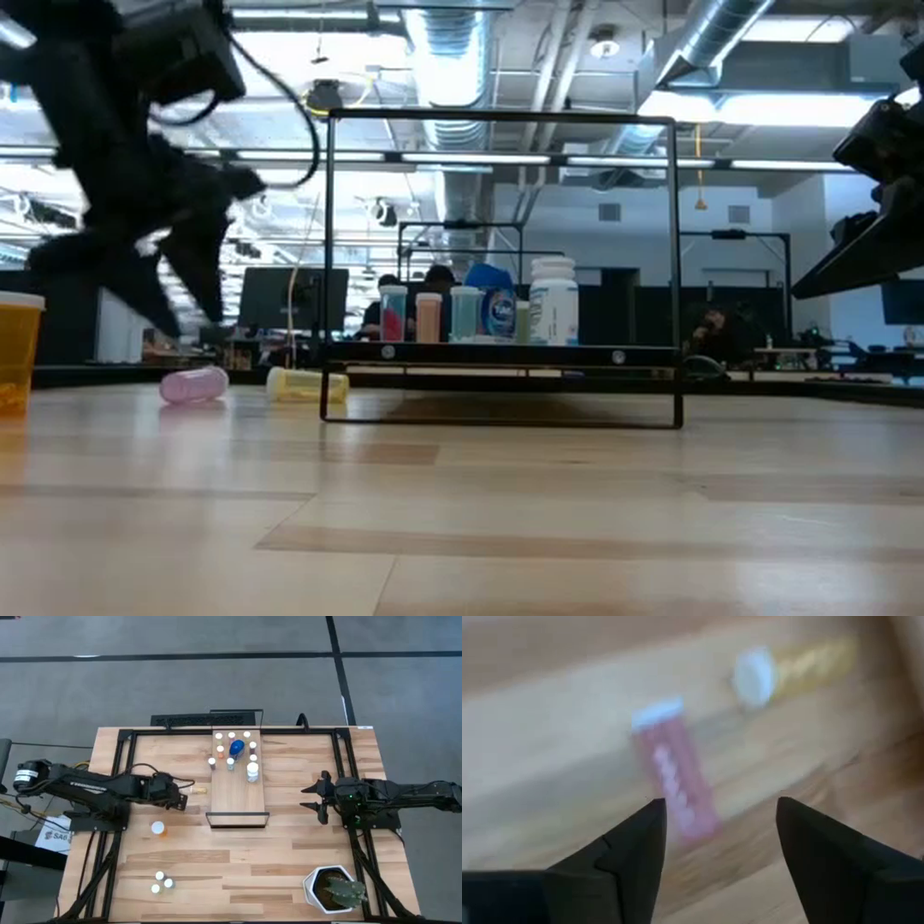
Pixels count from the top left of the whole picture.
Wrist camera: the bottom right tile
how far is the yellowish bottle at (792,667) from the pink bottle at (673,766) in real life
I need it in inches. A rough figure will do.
4 inches

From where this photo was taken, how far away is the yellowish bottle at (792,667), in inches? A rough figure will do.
7 inches

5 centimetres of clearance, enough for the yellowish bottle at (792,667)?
yes

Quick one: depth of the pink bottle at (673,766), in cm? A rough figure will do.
15 centimetres

